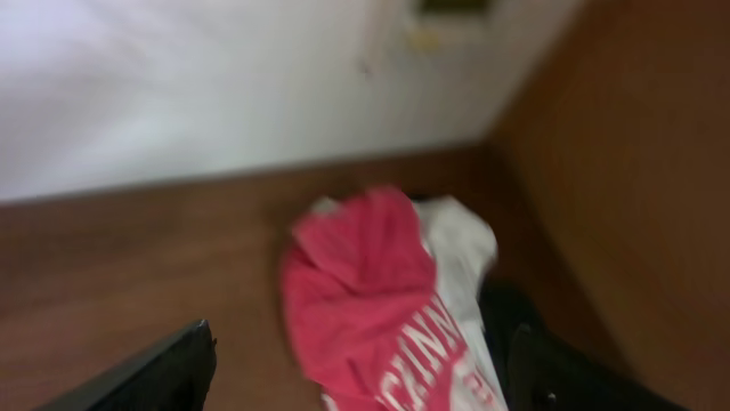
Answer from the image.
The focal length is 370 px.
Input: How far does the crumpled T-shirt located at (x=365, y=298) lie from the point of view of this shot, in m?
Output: 0.31 m
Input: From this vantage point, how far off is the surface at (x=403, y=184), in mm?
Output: 475 mm
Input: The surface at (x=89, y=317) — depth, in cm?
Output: 31 cm
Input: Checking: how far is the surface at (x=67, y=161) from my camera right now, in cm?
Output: 34 cm
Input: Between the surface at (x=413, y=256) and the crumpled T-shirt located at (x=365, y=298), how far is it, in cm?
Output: 6 cm
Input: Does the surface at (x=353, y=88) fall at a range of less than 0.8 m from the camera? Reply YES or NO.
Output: YES
